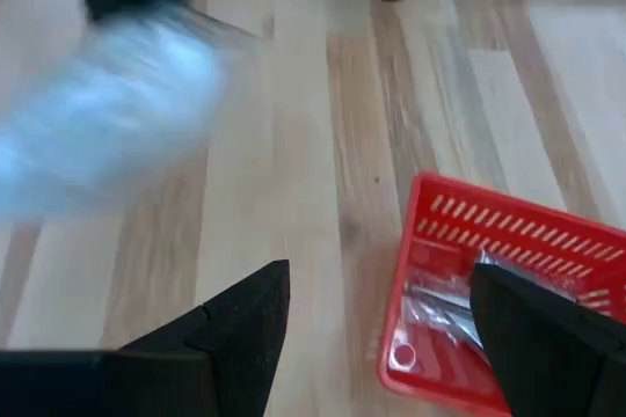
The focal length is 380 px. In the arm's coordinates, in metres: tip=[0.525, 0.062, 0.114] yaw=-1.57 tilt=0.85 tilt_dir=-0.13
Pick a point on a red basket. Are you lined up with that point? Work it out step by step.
Red basket: pixel (611, 265)
Spot straight below the gripper: (331, 339)
Error right in the picture ≈ 0.167 m
Error up in the picture ≈ 0.042 m
Picture right, in the arm's axes = (cos(yaw), sin(yaw)) = (cos(-1.57), sin(-1.57)) = (0.001, -1.000)
Picture up, in the arm's axes = (-sin(yaw), cos(yaw)) = (1.000, 0.001)
Move = error right * picture right + error up * picture up = 0.167 * (0.001, -1.000) + 0.042 * (1.000, 0.001) = (0.042, -0.167) m
Target = tip + move = (0.525, 0.062) + (0.042, -0.167) = (0.567, -0.105) m
Length of the move = sqrt(0.042^2 + (-0.167)^2) = 0.172 m
Lined up (within 0.02 m)? 0.172 >= 0.02, so no
